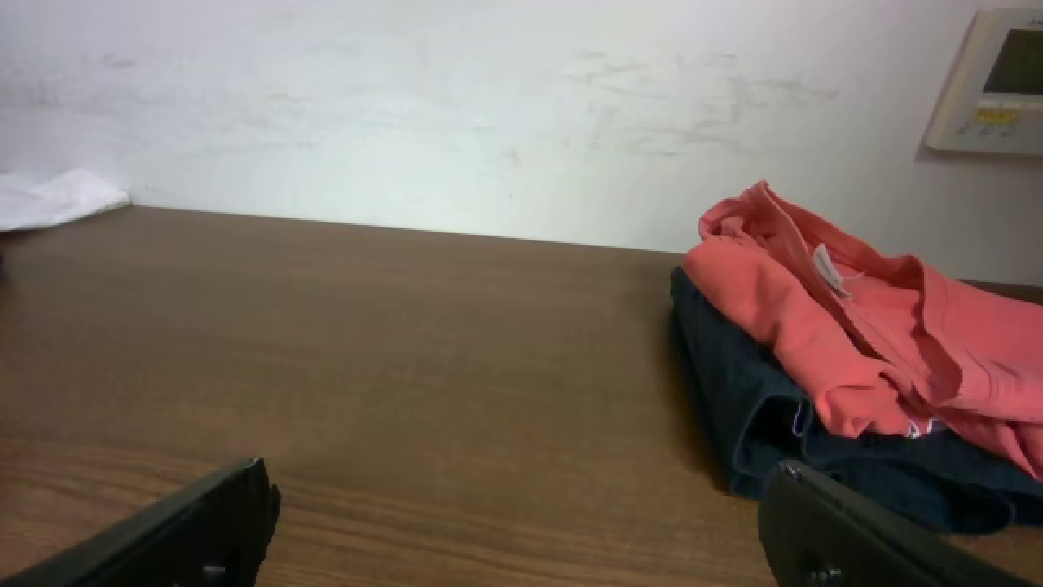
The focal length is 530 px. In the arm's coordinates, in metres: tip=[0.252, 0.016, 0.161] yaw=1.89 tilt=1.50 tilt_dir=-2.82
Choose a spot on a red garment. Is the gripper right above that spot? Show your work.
Red garment: pixel (848, 318)
Spot straight below the gripper: below the picture
Error right in the picture: about 0.211 m
Error up in the picture: about 0.218 m
Picture right, in the arm's axes = (cos(yaw), sin(yaw)) = (cos(1.89), sin(1.89)) = (-0.314, 0.949)
Picture up, in the arm's axes = (-sin(yaw), cos(yaw)) = (-0.949, -0.314)
Move = error right * picture right + error up * picture up = 0.211 * (-0.314, 0.949) + 0.218 * (-0.949, -0.314) = (-0.273, 0.132) m
Goal = tip + move = (0.252, 0.016) + (-0.273, 0.132) = (-0.021, 0.148) m
Distance to move = sqrt((-0.273)^2 + 0.132^2) = 0.303 m
Lined up (within 0.02 m)? 0.303 >= 0.02, so no
